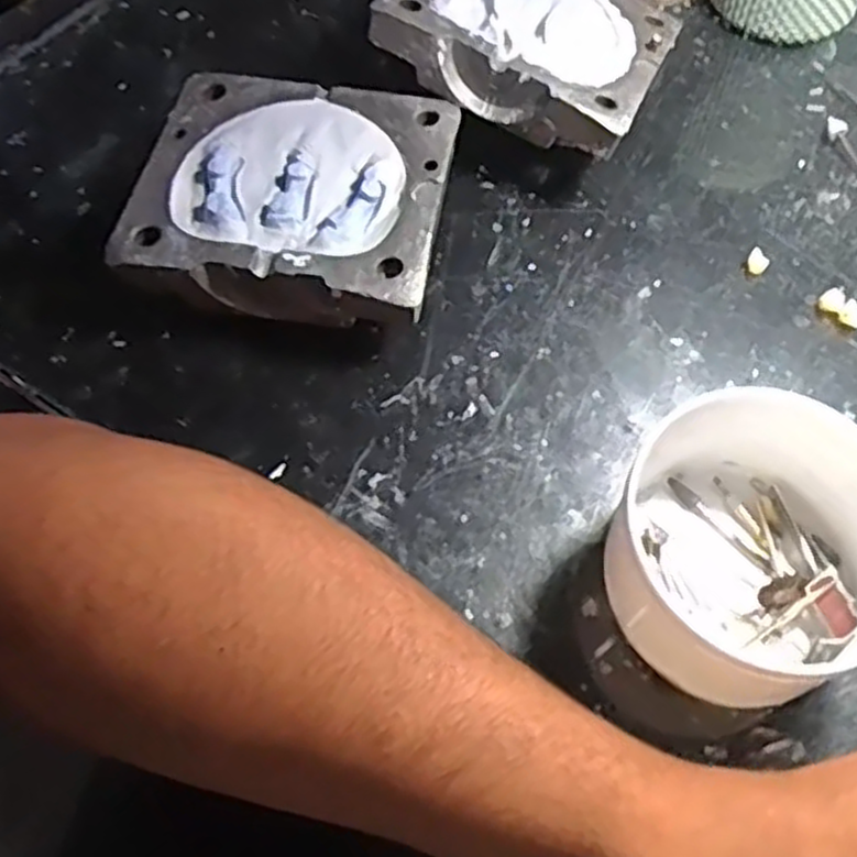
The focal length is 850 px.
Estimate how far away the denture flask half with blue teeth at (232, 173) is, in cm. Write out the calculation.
Endpoints: (139, 177), (439, 222)
Actual size ≈ 13.5 cm
Apparent size = sqrt((439 - 139)^2 + (222 - 177)^2) = 303 px
Depth = focal length * actual size / apparent size = 850 * 13.5 / 303 = 37.9 cm
